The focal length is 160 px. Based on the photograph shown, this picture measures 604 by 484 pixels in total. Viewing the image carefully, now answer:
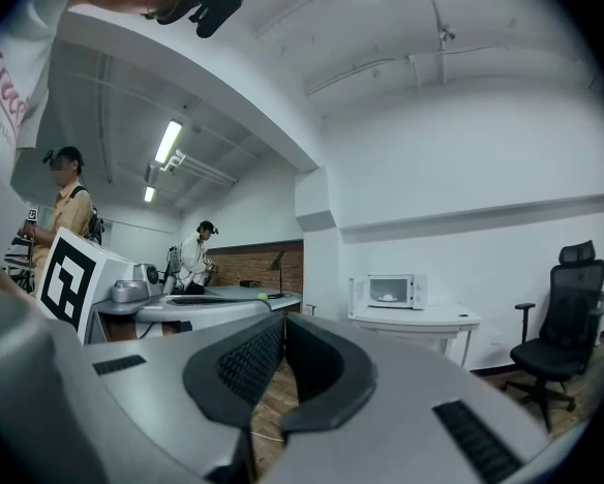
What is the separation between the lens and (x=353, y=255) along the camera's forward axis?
1.63 m

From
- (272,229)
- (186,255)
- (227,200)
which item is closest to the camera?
(186,255)

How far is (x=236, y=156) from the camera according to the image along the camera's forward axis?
2696 mm

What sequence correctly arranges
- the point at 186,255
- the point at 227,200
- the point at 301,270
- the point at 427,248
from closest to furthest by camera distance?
the point at 427,248, the point at 186,255, the point at 301,270, the point at 227,200

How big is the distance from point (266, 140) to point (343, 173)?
90.0 centimetres

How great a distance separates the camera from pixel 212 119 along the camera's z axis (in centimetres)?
180.9

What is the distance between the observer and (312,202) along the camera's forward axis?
1.60 m

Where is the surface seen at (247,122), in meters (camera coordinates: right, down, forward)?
(-0.427, -0.973, 1.033)

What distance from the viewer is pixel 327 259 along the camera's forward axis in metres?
1.59

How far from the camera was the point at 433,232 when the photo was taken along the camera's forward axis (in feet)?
4.00

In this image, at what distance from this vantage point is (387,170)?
4.521ft

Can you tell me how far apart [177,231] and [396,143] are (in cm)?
636.7

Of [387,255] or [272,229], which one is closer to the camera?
[387,255]

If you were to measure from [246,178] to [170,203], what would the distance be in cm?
379.4

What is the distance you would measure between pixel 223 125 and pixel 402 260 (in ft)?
10.05

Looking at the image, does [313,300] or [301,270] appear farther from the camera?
[301,270]

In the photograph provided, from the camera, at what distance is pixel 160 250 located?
13.369ft

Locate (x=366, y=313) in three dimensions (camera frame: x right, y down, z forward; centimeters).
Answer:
(45.6, 50.2, 101.3)

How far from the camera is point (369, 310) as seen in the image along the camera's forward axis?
1.07m

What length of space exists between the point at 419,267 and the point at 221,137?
320.5 centimetres

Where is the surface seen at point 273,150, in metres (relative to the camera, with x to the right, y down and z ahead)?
(-0.490, -1.637, 2.512)

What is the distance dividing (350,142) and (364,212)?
92.0 cm
